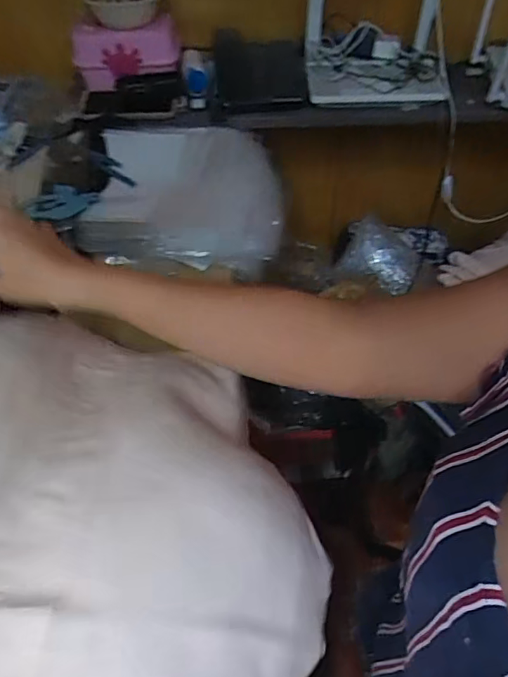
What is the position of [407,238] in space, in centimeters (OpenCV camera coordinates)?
(34.6, -22.4, 115.9)

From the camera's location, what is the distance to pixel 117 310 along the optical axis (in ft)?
1.296

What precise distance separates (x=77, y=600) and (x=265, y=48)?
2.941ft

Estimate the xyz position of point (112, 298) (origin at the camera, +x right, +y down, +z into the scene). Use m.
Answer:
(-0.107, -0.030, 0.389)

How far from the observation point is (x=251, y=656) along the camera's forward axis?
36.2cm

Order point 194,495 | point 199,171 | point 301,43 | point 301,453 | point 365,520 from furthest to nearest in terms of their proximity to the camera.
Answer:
point 365,520, point 301,453, point 301,43, point 199,171, point 194,495

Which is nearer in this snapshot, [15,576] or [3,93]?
[15,576]

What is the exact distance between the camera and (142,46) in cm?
86.8

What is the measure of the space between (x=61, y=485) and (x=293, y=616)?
0.665ft

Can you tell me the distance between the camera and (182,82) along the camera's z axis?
35.33 inches

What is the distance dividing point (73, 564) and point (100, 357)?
9.00 inches

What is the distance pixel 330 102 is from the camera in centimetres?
87.6

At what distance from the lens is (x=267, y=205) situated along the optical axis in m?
0.763

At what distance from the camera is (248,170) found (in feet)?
2.605

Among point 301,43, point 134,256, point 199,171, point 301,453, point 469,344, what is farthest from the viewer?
point 301,453

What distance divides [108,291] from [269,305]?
0.124 meters

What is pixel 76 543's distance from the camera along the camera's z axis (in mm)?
339

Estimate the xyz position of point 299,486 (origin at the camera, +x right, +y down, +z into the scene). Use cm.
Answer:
(11.5, 37.1, 128.0)

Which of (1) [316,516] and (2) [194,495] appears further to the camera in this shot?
(1) [316,516]

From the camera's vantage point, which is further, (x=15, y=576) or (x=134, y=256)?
(x=134, y=256)

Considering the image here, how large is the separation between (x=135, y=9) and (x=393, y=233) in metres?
0.661

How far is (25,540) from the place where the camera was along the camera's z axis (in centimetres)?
33.2

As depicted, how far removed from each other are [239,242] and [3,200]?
35.2 centimetres
